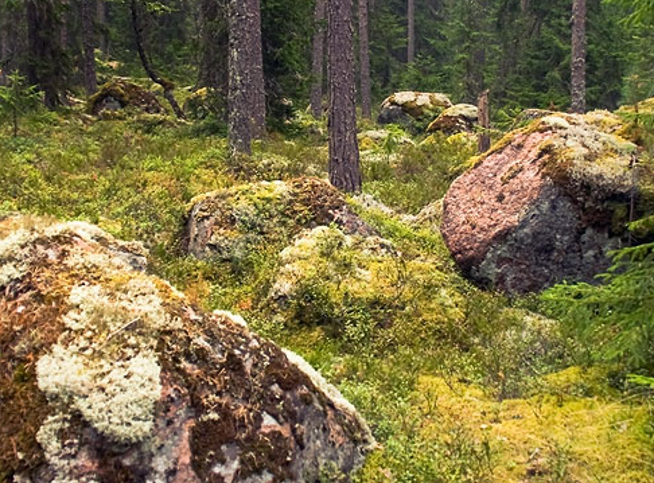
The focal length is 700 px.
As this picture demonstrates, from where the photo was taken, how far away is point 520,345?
864 cm

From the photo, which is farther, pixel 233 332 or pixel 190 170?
pixel 190 170

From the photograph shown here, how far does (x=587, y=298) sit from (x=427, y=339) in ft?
7.00

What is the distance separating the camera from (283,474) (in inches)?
203

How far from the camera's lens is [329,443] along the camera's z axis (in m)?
5.73

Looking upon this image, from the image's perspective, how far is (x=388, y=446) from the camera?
6.19m

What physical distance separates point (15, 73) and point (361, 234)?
13.1m

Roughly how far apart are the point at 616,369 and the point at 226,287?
15.9 feet

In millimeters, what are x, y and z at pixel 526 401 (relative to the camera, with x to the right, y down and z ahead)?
(2082, 1655, 7447)

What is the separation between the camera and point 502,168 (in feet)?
36.2

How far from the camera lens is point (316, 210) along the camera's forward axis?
34.7ft

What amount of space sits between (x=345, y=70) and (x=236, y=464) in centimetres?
1011

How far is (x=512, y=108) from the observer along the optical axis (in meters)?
25.3

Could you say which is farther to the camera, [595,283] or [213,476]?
[595,283]

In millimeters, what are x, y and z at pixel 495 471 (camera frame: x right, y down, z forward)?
(1439, 1948, 6132)

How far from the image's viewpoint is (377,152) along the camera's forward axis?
2056cm

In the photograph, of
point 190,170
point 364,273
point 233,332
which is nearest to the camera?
point 233,332

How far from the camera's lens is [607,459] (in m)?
6.27

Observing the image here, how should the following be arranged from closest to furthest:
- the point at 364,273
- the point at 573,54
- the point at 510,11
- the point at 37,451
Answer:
the point at 37,451, the point at 364,273, the point at 573,54, the point at 510,11

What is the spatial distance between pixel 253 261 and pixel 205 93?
1296cm

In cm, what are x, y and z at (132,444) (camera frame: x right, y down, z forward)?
(-129, 134, 479)

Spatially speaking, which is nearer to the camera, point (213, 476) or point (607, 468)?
point (213, 476)

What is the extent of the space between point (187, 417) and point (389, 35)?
3506cm
